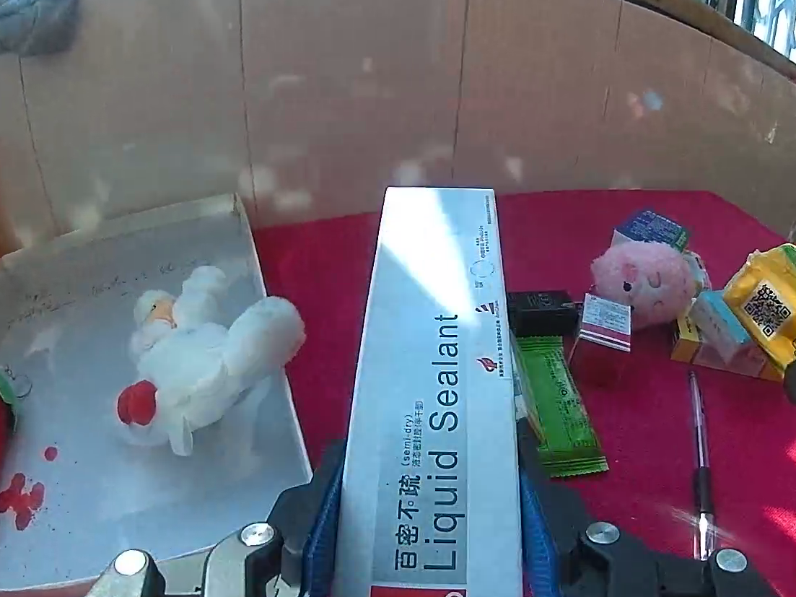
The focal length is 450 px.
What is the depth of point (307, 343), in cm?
27.2
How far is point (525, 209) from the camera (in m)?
0.44
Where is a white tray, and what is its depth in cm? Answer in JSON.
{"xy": [73, 537], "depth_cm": 15.0}
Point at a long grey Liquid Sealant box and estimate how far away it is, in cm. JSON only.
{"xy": [435, 408], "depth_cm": 11.1}
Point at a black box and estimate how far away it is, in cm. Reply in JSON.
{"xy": [540, 306], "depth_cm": 27.9}
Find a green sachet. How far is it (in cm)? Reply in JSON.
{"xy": [554, 400], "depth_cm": 23.2}
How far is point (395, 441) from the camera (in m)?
0.10
